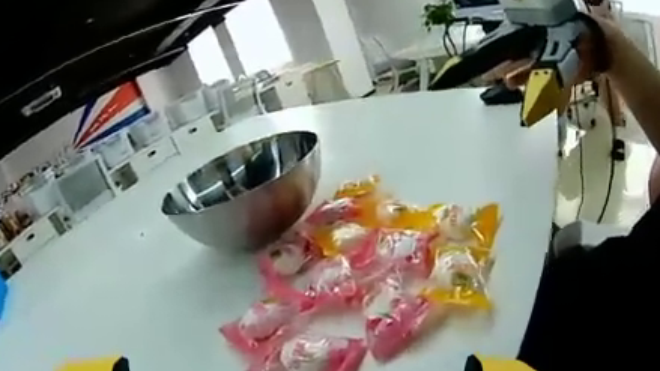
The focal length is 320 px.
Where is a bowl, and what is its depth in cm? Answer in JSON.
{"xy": [248, 196], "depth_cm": 27.7}
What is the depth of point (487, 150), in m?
0.369
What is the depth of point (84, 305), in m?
0.391
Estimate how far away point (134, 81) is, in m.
6.387
